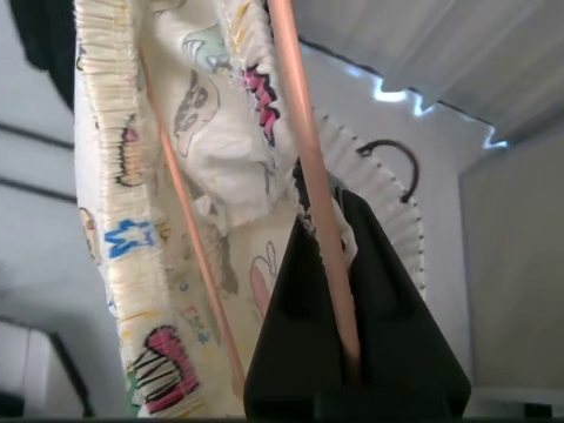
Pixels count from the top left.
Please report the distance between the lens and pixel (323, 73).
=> 1.434m
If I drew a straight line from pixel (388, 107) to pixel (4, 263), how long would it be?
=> 1.329m
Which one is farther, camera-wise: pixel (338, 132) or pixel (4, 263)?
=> pixel (4, 263)
